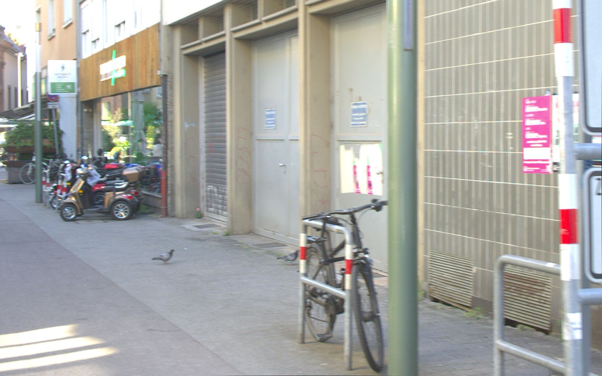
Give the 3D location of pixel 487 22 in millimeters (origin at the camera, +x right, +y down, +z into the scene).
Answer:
(1606, -1374, 9163)

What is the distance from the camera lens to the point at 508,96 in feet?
29.1

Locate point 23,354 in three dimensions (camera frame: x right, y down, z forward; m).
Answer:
(-2.05, 1.26, 8.02)

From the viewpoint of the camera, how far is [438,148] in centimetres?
1008

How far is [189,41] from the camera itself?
20.3 meters

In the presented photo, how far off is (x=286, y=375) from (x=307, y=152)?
22.2 ft

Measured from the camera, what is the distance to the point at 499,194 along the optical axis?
9.01 metres

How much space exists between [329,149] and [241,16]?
404 cm

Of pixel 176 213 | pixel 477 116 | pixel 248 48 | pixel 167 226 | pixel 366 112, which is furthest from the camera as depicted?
pixel 176 213

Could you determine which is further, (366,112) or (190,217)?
(190,217)

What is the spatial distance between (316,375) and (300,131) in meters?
8.44

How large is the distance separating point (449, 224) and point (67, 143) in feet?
95.0

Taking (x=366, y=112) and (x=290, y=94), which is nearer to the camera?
(x=366, y=112)

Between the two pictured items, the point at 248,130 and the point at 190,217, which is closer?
the point at 248,130

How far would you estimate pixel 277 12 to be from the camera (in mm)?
15260

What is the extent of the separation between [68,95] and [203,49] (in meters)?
18.8

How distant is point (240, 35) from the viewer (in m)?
17.0

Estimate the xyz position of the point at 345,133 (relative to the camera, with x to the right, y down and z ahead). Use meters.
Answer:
(0.60, -0.63, 13.59)

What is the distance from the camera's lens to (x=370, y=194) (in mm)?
12846

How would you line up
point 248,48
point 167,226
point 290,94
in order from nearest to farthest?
point 290,94 → point 248,48 → point 167,226

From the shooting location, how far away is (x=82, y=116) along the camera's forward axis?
3750cm

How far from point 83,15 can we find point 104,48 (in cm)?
638

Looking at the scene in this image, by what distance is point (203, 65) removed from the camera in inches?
801
